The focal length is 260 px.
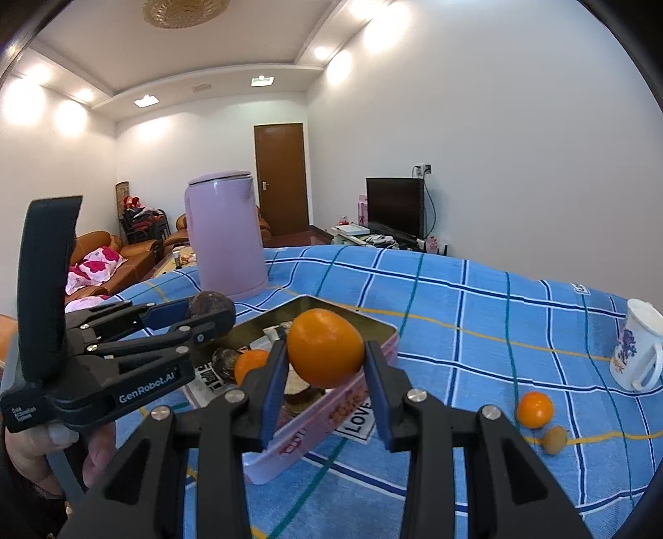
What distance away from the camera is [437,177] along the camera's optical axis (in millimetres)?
1587

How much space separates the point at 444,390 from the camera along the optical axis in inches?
8.52

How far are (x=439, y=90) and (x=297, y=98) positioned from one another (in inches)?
135.72

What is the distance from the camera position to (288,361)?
0.11 meters

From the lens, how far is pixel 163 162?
11.001 ft

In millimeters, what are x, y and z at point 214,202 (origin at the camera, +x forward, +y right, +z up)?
(379, -183, 134)

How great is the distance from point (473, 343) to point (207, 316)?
297 mm

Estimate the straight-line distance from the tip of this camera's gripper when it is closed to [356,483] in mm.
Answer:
111

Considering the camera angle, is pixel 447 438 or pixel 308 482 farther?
pixel 308 482

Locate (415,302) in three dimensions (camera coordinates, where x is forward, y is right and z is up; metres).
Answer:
(0.367, 0.138, -0.027)

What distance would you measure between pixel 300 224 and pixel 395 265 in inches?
169.76

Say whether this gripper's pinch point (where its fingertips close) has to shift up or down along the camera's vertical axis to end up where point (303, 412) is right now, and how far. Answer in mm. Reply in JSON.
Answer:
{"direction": "down", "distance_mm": 53}

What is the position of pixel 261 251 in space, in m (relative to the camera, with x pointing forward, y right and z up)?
(0.471, -0.120, 0.061)

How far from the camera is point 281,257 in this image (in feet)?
1.78

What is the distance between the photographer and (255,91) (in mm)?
3404

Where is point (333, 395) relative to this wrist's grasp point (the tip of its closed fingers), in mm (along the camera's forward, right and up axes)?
(52, 6, -48)

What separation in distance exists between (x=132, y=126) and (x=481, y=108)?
5.05 meters

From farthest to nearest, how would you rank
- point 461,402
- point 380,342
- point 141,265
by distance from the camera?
point 141,265, point 380,342, point 461,402

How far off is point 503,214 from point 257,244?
1.38m

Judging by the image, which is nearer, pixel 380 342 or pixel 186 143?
pixel 380 342

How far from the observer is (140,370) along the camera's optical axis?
0.09 m

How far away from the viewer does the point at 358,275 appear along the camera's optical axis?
16.96 inches

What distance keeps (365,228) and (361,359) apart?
7.875ft

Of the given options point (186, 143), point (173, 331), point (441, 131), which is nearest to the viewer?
point (173, 331)

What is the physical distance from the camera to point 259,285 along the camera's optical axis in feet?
1.53

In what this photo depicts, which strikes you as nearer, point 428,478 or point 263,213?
point 428,478

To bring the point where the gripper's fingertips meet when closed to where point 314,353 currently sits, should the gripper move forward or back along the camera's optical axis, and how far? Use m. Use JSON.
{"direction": "back", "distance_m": 0.025}
